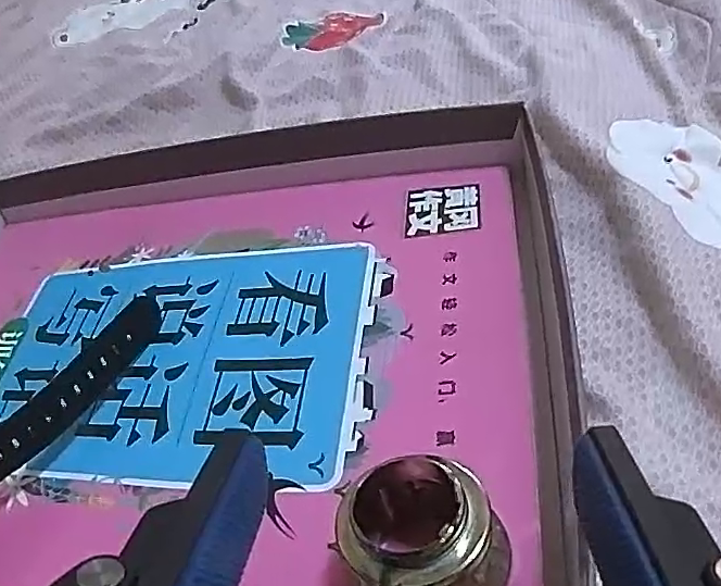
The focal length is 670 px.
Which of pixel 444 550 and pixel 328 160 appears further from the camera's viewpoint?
pixel 328 160

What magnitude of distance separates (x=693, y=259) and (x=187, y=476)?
0.641ft

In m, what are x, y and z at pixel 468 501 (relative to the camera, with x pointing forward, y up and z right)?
(0.146, -0.048, 0.024)

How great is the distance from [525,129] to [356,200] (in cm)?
8.2

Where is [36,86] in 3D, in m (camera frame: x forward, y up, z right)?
(0.494, 0.169, -0.276)

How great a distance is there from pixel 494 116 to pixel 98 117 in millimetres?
283

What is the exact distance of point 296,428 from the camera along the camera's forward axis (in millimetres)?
214

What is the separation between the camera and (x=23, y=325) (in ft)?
0.939

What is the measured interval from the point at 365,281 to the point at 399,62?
19.4 cm

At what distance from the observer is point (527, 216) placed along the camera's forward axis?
25.8 cm

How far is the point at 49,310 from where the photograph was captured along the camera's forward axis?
0.289 metres

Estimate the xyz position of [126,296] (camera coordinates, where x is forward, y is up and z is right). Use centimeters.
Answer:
(28.2, -0.2, -10.4)

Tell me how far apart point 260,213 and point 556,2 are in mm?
274

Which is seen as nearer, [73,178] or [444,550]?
[444,550]

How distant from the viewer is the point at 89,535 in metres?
0.197

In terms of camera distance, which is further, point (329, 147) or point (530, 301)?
point (329, 147)

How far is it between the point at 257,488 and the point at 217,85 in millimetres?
354

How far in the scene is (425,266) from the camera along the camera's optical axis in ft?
0.843

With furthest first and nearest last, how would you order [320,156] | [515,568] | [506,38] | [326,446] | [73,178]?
[506,38] → [73,178] → [320,156] → [326,446] → [515,568]

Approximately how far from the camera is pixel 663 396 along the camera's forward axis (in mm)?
198

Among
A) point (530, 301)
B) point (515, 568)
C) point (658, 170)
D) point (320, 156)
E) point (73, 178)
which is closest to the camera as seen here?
point (515, 568)

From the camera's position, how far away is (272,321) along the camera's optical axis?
0.829 feet

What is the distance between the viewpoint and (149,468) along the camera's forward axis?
0.213 m
